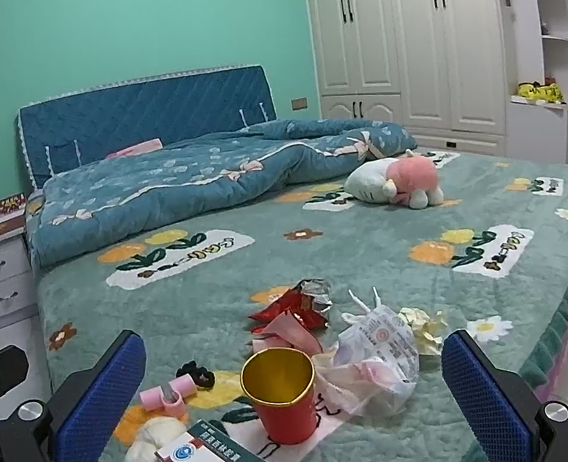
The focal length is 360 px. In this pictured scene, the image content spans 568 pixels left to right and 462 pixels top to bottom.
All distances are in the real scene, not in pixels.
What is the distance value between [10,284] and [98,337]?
1.392m

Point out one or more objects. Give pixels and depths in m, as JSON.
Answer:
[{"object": "crumpled plastic bag", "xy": [377, 365], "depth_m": 0.341}]

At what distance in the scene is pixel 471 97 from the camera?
2.057 meters

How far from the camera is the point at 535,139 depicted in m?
1.810

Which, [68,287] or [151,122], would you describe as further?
[151,122]

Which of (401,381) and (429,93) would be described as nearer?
(401,381)

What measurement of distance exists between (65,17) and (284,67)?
1729mm

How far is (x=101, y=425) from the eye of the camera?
82 mm

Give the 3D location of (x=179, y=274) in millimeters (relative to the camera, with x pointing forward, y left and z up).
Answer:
(720, 213, -88)

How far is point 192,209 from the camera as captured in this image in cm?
105.9

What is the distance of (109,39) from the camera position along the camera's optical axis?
6.131 ft

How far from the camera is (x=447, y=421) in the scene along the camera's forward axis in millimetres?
291

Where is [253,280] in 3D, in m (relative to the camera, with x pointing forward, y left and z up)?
(0.671, 0.056, -0.091)

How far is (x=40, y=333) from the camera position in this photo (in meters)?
1.394

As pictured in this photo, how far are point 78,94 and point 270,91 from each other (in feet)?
4.839

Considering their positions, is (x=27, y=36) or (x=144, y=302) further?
(x=27, y=36)

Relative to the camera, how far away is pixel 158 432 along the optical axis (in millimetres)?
307

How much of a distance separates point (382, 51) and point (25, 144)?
97.26 inches
